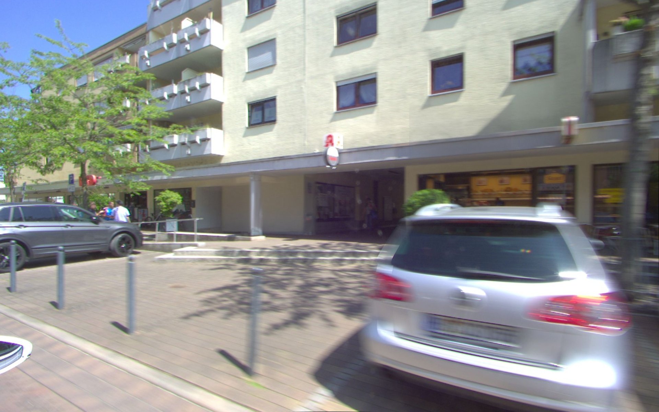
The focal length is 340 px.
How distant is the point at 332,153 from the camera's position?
11.4 m

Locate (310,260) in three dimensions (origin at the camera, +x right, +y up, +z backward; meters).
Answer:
(-0.51, -1.23, -8.95)

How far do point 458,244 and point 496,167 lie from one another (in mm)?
9983

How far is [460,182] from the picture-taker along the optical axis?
51.4ft

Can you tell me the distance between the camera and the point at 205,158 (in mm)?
18862

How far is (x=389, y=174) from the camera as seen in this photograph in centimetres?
1851

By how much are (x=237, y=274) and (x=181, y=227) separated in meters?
14.2

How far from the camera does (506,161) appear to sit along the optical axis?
430 inches

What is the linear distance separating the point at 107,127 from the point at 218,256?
8147mm

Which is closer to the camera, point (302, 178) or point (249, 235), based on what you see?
point (249, 235)

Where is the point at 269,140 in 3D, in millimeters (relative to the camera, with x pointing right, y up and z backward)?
(-2923, 3326, -16312)

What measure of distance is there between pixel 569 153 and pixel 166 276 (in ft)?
36.7

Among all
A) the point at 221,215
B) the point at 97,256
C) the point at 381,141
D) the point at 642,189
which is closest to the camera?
the point at 642,189

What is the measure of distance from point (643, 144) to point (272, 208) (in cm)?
1432

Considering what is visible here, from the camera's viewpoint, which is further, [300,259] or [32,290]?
[300,259]

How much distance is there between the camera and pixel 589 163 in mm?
9814

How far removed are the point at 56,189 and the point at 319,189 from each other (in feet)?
68.2

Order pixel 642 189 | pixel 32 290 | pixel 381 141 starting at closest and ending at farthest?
pixel 642 189, pixel 32 290, pixel 381 141

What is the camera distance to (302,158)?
12688 millimetres

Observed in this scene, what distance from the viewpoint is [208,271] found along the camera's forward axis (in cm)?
802

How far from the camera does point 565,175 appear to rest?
13.7m

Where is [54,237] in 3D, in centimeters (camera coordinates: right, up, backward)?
(-722, -62, -883)

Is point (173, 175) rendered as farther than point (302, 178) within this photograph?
Yes
